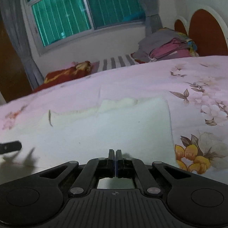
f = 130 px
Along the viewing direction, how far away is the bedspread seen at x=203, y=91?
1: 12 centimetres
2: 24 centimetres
2
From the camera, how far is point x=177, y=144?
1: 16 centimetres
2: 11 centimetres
1
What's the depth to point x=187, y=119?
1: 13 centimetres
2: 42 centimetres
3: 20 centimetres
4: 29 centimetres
3
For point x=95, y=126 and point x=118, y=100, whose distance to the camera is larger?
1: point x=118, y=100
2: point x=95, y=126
1
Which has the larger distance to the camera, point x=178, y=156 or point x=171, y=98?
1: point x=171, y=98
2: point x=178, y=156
1
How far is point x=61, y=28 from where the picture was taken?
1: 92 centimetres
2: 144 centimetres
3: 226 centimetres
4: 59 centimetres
2
